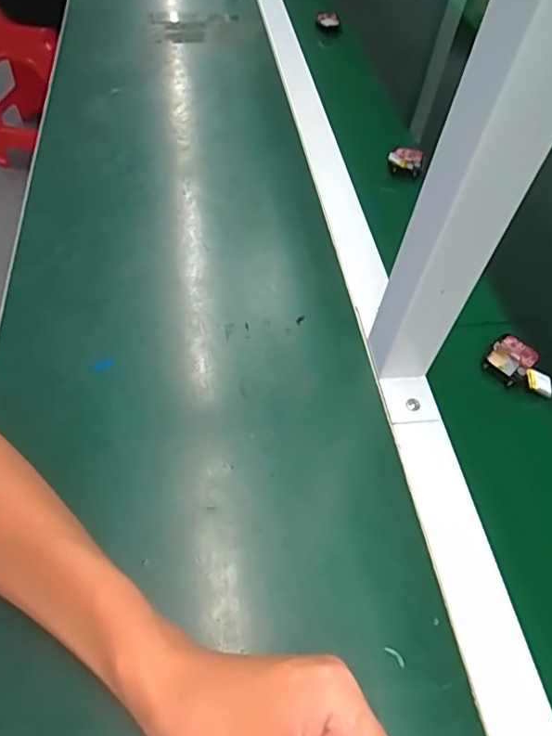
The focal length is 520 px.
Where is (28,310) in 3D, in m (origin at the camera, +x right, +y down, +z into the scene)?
(-0.207, -0.048, 0.429)

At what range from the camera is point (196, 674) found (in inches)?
9.48

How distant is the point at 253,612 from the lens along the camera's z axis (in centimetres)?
31.5

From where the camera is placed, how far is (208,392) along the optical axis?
0.402m

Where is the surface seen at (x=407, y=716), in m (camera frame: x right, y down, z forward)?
(0.071, 0.189, 0.288)

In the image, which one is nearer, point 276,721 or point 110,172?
point 276,721

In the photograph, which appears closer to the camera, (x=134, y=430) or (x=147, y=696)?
(x=147, y=696)

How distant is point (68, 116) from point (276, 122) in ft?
0.816

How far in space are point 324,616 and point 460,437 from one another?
176 millimetres

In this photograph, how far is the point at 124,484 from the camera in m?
0.358

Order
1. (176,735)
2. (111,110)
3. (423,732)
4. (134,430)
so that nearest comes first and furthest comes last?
(176,735) → (423,732) → (134,430) → (111,110)

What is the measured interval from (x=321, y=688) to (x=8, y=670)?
0.596 feet

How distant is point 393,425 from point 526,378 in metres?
0.121

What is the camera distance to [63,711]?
28.6 centimetres

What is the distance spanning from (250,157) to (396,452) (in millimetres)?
389

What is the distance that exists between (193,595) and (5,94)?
5.541 ft

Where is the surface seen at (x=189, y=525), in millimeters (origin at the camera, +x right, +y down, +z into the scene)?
(-57, 103, 341)

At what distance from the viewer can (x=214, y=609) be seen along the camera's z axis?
31.3cm

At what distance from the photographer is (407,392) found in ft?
1.347

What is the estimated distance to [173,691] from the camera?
234mm

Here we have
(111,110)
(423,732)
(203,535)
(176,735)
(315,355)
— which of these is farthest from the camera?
(111,110)

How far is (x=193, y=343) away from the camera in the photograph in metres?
0.426

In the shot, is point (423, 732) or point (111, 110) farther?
point (111, 110)
